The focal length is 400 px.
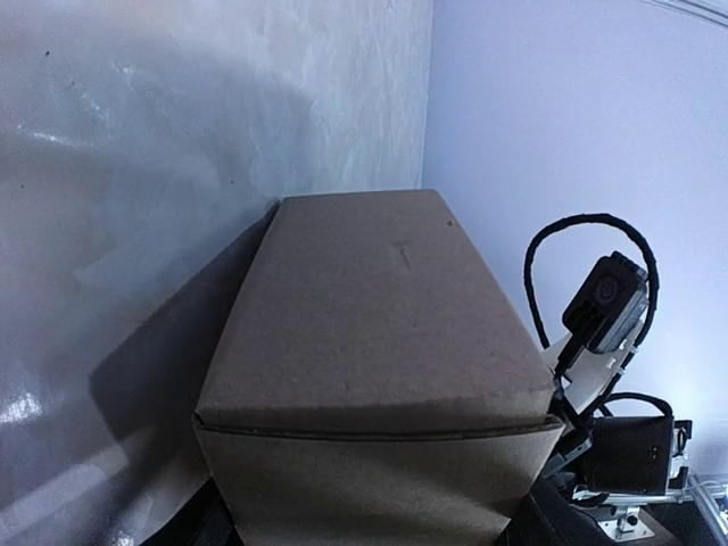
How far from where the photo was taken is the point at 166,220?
0.090m

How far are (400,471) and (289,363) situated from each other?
26mm

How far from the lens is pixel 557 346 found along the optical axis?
224mm

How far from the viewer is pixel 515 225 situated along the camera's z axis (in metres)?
0.647

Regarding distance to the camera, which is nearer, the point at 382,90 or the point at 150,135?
the point at 150,135

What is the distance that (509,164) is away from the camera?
24.92 inches

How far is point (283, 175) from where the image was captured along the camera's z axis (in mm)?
151

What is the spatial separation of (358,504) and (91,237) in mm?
73

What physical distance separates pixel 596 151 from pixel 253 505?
71.7 centimetres

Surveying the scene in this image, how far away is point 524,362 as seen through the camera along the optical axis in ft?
0.209

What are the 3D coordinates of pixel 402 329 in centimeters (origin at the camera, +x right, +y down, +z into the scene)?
(0.7, 1.0, 7.3)

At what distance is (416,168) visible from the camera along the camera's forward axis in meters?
0.545

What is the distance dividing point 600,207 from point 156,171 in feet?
2.281

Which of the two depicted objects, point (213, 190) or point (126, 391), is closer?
point (126, 391)

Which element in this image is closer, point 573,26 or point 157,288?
point 157,288

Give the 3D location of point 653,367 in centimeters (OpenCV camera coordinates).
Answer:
(55.2, 18.0, 61.8)

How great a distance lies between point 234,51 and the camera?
104mm

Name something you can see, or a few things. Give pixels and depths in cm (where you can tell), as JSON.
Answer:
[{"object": "looped black cable", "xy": [529, 264]}, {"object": "box", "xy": [375, 320], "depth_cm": 7.6}]
